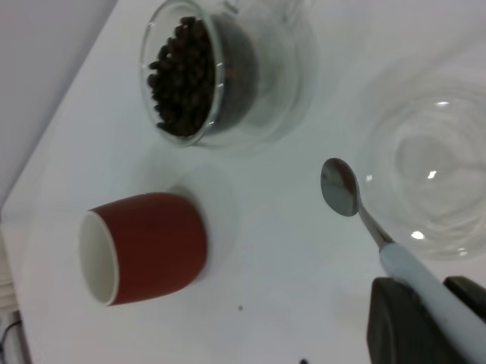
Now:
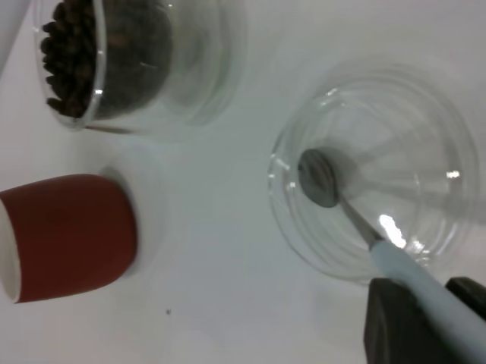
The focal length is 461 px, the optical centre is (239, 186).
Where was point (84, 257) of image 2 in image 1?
[168, 262]
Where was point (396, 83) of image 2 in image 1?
[457, 96]
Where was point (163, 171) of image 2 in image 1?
[235, 184]
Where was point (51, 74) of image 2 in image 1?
[158, 103]
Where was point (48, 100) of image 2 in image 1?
[157, 124]
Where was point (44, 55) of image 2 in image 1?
[151, 89]
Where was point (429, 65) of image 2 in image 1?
[483, 81]
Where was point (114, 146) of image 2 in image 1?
[183, 166]
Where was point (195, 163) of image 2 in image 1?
[268, 174]
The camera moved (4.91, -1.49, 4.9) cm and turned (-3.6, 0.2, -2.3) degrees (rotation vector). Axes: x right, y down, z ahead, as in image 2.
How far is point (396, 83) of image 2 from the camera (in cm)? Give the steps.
In image 1: (457, 96)
Lens distortion: small
Corrected for the turn = (457, 96) rotated by (3.6, -0.2, 2.3) degrees = (462, 75)
Parallax in x = 462 - 396 = 66 px
Pixels from centre = 462 - 239 = 223 px
Depth = (focal length * move right - pixels from centre * move ahead) / parallax = (461 * 4.91 - 223 * 4.9) / 66 = (2263.51 - 1092.7) / 66 = 1170.81 / 66 = 17.7 cm
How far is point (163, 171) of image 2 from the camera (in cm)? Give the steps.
In image 1: (235, 184)
Lens distortion: small
Corrected for the turn = (235, 184) rotated by (3.6, -0.2, 2.3) degrees = (234, 155)
Parallax in x = 234 - 163 = 71 px
Pixels from centre = 234 - 239 = -5 px
Depth = (focal length * move right - pixels from centre * move ahead) / parallax = (461 * 4.91 - (-5) * 4.9) / 71 = (2263.51 - (-24.5)) / 71 = 2288.01 / 71 = 32.2 cm
